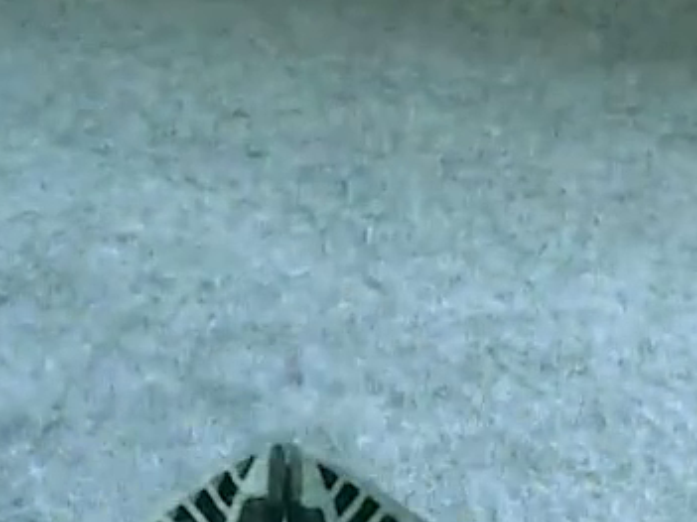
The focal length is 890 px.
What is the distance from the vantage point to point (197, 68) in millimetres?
427

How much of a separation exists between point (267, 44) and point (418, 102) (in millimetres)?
81

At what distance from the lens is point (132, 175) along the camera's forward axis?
0.377 m

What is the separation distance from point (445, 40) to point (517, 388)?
0.208 m

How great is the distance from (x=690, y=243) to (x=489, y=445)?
0.457 feet

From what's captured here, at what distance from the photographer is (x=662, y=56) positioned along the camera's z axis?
1.523 ft

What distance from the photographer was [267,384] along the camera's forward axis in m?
0.315

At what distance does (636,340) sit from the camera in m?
0.342

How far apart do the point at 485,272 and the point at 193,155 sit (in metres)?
0.135

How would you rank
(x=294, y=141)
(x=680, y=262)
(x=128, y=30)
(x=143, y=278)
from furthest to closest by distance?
(x=128, y=30) → (x=294, y=141) → (x=680, y=262) → (x=143, y=278)

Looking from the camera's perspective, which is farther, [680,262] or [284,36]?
[284,36]

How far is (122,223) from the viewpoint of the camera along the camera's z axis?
0.359 meters

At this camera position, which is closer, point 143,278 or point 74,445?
point 74,445

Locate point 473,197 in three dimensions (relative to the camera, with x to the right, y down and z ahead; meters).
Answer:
(0.054, -0.027, 0.386)

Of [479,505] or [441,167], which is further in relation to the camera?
[441,167]

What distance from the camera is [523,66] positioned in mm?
450

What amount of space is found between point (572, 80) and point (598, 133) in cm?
3.9

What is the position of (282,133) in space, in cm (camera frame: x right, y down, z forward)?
(-2.9, -5.7, 40.2)

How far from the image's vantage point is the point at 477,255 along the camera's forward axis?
0.364 meters

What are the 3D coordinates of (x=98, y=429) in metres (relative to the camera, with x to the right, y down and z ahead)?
(-0.084, 0.057, 0.298)

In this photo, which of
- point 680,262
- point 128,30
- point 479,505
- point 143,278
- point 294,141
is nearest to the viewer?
point 479,505

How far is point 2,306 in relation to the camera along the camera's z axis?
327mm

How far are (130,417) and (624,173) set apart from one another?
24.1cm
